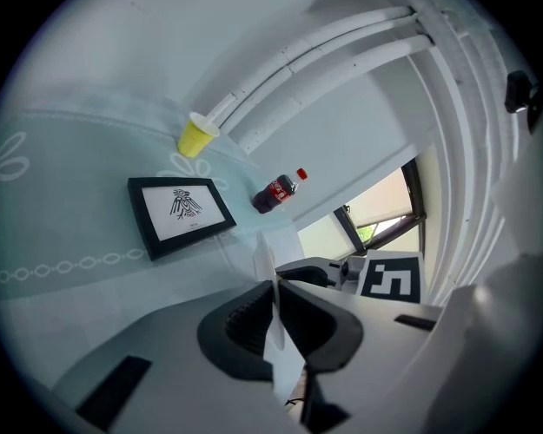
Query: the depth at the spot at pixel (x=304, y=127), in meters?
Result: 0.617 m.
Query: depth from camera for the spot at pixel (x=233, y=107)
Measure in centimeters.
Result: 44.9 cm.
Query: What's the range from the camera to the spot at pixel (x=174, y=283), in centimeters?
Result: 12.3 cm.
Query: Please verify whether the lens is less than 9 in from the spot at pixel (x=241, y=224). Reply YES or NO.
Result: NO.
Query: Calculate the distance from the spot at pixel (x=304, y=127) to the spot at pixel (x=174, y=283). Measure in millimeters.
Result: 803 mm.
